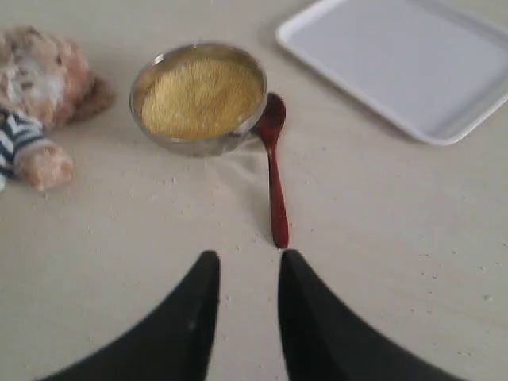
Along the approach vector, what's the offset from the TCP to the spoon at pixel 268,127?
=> 0.302 m
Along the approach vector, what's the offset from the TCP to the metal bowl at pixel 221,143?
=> 0.256 m
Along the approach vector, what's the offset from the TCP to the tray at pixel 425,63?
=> 0.364 m
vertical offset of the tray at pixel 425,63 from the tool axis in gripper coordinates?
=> up 0.032 m
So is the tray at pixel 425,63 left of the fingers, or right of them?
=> right
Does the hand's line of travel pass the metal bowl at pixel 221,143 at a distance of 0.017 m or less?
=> no
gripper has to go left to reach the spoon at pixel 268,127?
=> no
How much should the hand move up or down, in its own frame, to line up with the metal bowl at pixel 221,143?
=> down 0.030 m
